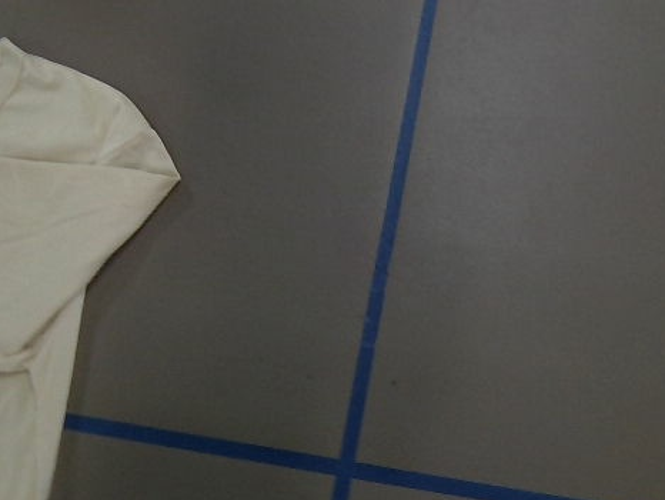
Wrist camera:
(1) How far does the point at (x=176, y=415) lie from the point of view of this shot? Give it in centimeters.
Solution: About 41.8 cm
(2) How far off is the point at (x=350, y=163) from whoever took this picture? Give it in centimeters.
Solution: About 46.3 cm
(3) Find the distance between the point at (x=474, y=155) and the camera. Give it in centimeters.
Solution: About 46.4 cm
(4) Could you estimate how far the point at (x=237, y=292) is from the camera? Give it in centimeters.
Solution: About 43.9 cm
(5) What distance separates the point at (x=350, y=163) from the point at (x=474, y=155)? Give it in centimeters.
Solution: About 8.8 cm
